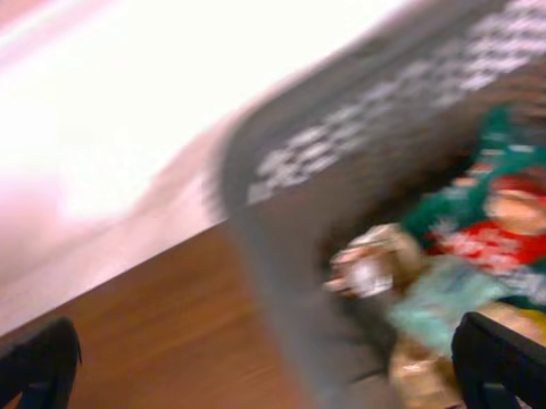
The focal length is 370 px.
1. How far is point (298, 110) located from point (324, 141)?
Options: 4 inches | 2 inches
2 inches
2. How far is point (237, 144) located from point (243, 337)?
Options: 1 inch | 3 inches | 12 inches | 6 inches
12 inches
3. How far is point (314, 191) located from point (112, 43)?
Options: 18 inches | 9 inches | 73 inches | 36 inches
9 inches
